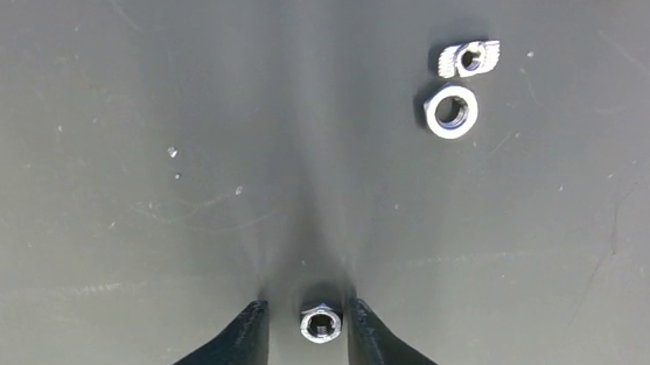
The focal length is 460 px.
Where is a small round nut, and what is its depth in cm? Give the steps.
Pixel: (452, 128)
Endpoints: (431, 131), (473, 92)
Size in the image = √((473 − 431)² + (131 − 92)²) = 57 px
Physical size ≈ 1.5 cm
Distance from the camera = focal length × physical size / size in the image = 460 × 1.5 / 57 = 12.1 cm
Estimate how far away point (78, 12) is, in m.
0.115
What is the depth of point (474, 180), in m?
0.133
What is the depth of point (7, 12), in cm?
11.5
